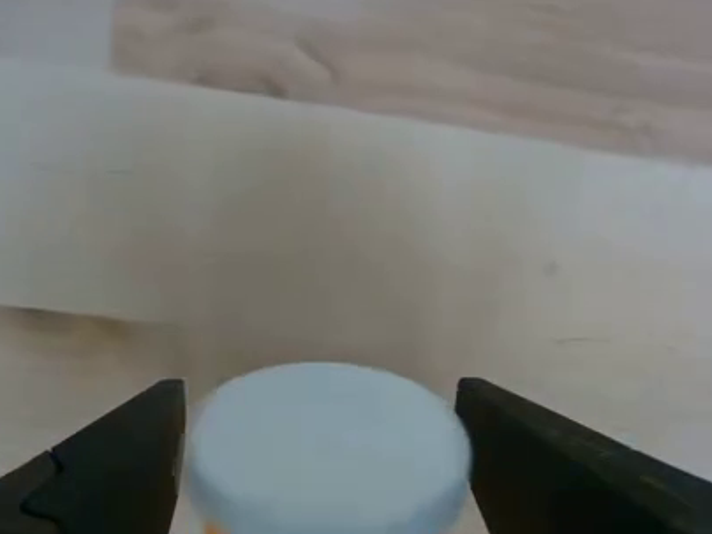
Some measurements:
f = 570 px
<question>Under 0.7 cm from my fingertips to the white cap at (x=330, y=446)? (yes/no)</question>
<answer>no</answer>
